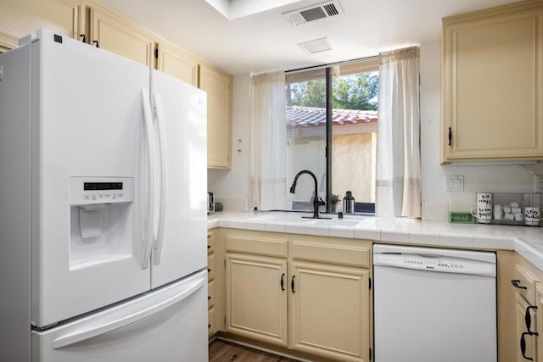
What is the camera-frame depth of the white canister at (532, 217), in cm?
195.8
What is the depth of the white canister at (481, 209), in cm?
208.4
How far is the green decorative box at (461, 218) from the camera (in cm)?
218.6
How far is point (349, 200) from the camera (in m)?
2.662
